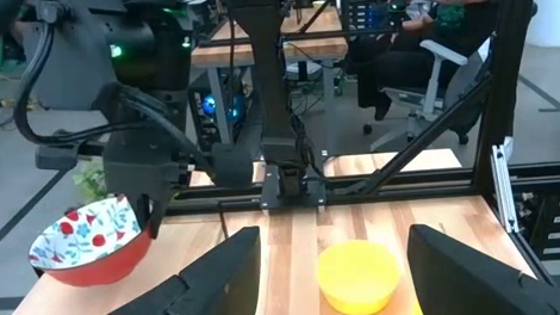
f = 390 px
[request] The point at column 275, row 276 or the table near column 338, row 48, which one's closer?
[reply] point at column 275, row 276
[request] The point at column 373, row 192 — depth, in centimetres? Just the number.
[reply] 73.8
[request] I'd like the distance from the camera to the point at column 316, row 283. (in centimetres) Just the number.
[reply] 57.4
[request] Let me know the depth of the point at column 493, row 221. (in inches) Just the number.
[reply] 25.4
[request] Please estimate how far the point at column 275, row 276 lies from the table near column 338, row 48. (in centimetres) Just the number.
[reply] 143.9
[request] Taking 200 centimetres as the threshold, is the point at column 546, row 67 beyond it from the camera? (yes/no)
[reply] Yes
